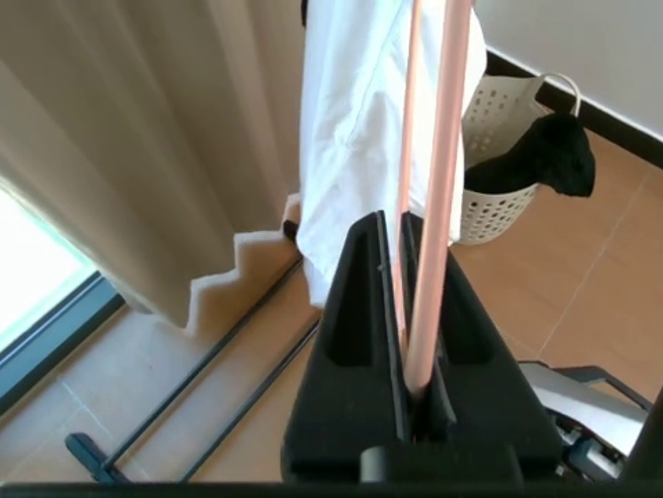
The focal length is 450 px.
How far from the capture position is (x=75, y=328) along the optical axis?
4.043ft

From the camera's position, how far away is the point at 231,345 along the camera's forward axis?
48.24 inches

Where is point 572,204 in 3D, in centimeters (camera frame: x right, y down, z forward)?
(75.6, -14.1, 136.5)

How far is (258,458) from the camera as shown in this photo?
3.533 ft

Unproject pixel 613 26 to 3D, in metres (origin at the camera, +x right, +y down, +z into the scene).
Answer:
(0.821, -0.645, 1.255)

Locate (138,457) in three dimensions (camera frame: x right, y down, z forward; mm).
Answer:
(-460, 500, 1107)

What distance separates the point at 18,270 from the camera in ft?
3.94

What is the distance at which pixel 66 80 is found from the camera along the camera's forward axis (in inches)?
26.99

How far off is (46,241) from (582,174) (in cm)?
136.6

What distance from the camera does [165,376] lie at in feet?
3.94

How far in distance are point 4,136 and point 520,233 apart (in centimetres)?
122.7

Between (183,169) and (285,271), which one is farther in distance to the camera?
(285,271)

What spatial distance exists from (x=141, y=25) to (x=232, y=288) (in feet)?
2.43

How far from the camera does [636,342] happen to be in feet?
3.76

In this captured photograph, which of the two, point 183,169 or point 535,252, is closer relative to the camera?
point 183,169

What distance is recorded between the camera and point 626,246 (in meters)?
1.28

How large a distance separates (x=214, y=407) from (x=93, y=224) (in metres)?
0.56

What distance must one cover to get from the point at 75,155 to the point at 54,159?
40 millimetres

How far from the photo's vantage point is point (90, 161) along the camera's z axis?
80.7 centimetres

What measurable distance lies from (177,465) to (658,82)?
1.69m

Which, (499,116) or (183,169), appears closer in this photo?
(183,169)
